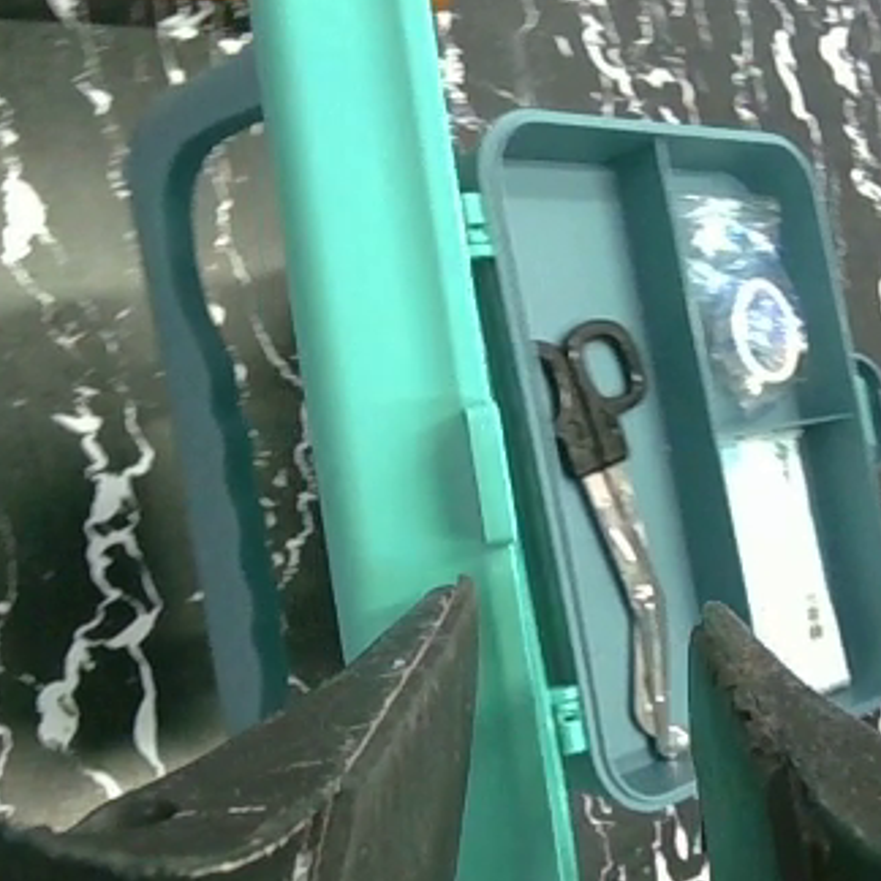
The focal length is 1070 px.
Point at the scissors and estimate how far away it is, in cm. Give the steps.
Pixel: (591, 439)
Edge pixels: (584, 324), (673, 756)
Span in the image = √((673 − 584)² + (756 − 324)²) = 441 px
True span ≈ 14.3 cm
Depth = focal length × true span ÷ span in the image = 1070 × 14.3 ÷ 441 = 34.7 cm
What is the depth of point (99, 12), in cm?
37.3
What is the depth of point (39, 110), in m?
0.36
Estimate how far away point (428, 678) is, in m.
0.11
